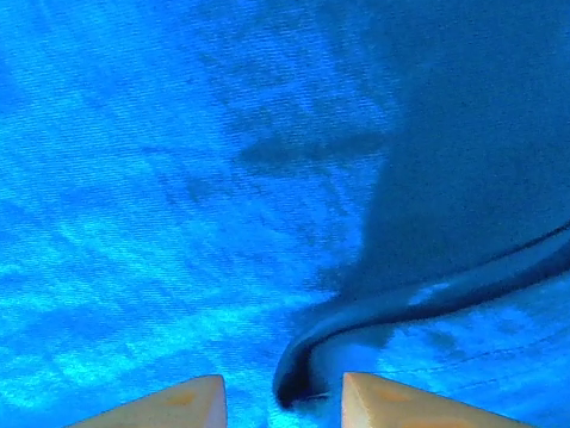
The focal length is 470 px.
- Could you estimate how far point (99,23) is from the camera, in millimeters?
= 96
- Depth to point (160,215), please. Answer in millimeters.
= 108
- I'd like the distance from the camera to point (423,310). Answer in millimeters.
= 104
